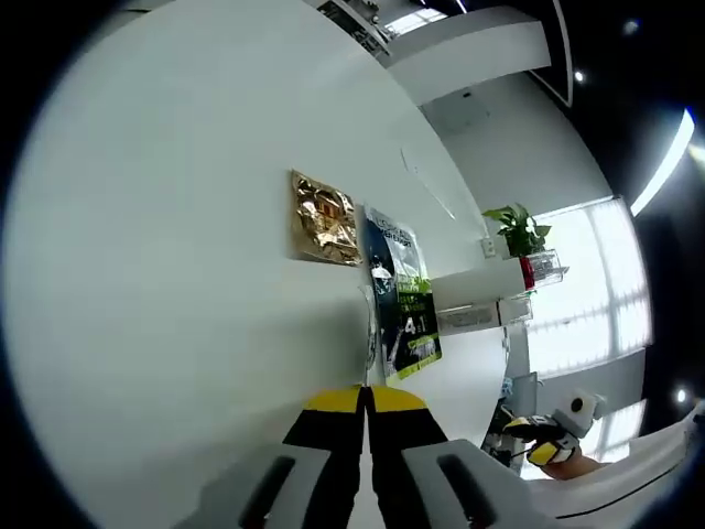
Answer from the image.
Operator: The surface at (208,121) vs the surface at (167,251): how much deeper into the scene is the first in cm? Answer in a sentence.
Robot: The surface at (208,121) is 2.0 cm farther back.
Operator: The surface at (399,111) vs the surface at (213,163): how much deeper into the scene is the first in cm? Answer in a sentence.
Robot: The surface at (399,111) is 36.4 cm farther back.
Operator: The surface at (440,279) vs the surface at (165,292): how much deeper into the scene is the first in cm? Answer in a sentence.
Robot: The surface at (440,279) is 19.0 cm farther back.
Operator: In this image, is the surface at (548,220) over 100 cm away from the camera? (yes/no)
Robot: Yes
